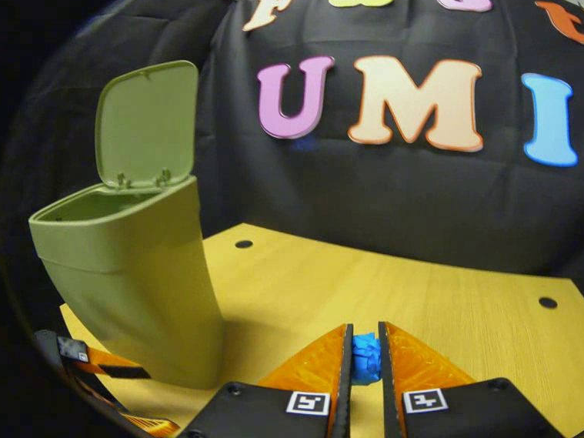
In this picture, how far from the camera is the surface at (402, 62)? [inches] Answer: around 19 in
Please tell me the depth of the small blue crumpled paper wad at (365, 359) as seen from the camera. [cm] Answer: around 11 cm
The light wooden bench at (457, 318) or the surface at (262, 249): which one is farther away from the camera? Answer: the surface at (262, 249)
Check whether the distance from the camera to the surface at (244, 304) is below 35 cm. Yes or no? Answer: no
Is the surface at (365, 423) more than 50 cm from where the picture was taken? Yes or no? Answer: no
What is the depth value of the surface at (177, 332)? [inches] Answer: around 9 in
